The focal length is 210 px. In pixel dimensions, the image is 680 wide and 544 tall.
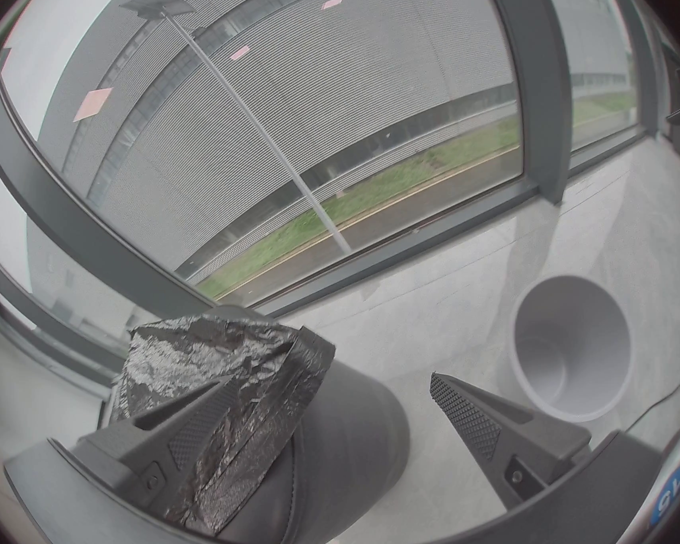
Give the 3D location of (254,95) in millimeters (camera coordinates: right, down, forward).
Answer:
(-185, -393, 350)

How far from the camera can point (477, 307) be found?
48.7cm

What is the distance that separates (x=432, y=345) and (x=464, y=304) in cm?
14.4

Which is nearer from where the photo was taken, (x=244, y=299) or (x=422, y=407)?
(x=422, y=407)

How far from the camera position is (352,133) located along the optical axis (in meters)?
0.450

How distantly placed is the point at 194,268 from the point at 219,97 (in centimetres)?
54.6

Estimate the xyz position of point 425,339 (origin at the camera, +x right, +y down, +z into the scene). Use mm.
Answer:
(225, 176, 509)

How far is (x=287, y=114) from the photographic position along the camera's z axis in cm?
39.2

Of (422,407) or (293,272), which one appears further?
(293,272)

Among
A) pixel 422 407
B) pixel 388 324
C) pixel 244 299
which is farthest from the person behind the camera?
pixel 244 299

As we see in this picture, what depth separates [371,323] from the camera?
0.608m

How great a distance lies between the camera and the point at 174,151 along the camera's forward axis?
1.252 feet

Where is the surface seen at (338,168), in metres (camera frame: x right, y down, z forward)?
(-0.003, -0.270, 0.507)

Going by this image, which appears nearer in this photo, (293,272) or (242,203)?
(242,203)

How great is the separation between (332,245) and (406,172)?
1.060ft

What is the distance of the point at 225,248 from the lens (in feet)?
2.005

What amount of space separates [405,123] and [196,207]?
608mm

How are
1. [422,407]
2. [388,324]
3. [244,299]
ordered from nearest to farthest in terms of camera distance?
[422,407]
[388,324]
[244,299]

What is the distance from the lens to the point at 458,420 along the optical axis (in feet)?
0.230

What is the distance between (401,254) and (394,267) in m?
0.052

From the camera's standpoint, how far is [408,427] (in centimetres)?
38.3

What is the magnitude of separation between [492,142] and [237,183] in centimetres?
76.9

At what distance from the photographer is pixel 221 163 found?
43.7cm
